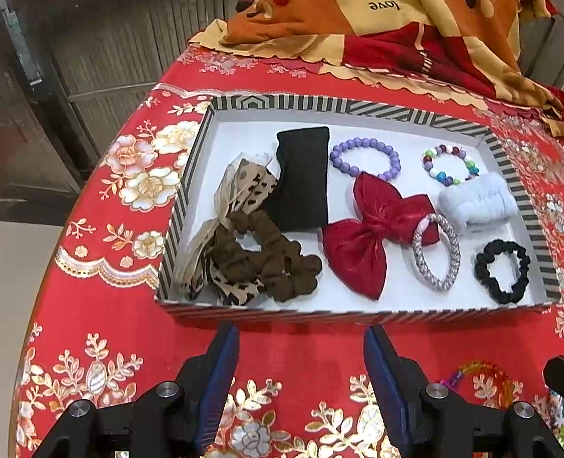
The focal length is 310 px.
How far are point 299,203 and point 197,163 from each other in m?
0.105

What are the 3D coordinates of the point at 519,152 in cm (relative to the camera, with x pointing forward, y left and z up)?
(34.2, -34.0, 12.2)

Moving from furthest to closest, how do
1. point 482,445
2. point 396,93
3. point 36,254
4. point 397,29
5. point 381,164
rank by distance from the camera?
point 36,254, point 397,29, point 396,93, point 381,164, point 482,445

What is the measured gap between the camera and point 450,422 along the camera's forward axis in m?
0.057

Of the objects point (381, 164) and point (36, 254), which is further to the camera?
point (36, 254)

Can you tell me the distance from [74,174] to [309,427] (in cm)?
132.2

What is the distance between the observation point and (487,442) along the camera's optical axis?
0.177ft

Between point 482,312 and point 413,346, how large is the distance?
0.193 feet

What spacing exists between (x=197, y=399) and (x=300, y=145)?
9.15 inches

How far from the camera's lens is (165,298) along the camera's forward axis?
0.654 feet

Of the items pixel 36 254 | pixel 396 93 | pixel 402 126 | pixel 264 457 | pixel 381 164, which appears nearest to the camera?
pixel 264 457

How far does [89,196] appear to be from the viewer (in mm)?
265

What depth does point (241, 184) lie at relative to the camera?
24.2 cm

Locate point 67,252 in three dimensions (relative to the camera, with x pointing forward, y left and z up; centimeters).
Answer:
(23.2, 19.6, -1.6)

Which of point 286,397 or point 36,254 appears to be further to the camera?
point 36,254

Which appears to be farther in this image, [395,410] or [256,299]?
[256,299]

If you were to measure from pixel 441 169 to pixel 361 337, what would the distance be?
209 mm

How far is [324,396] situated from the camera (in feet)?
0.608

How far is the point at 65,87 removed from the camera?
80.0 centimetres

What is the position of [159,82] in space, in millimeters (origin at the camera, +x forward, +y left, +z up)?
(375, 173, 209)

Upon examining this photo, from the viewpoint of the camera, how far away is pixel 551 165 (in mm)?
336

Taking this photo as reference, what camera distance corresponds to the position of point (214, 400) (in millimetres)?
81

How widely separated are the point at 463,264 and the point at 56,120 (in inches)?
50.79
